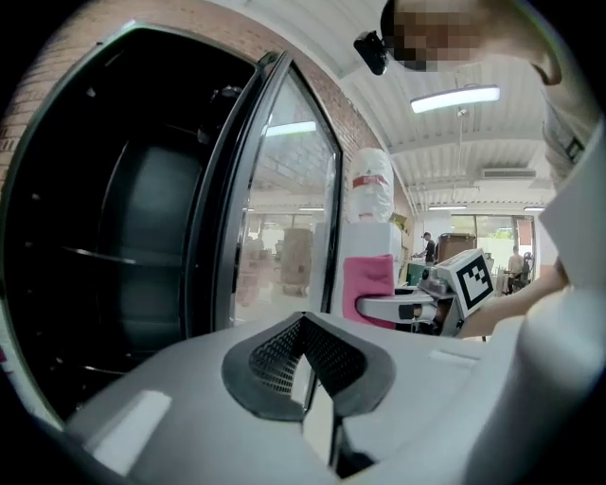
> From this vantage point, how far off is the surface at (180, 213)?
35.3 cm
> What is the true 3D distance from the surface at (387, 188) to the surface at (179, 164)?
91.5 cm
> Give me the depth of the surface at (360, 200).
73.4 cm
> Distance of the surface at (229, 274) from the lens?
12.3 cm
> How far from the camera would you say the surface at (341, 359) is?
6.1 cm
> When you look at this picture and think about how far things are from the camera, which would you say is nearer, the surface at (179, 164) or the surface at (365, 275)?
the surface at (365, 275)
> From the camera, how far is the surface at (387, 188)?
67.7 cm
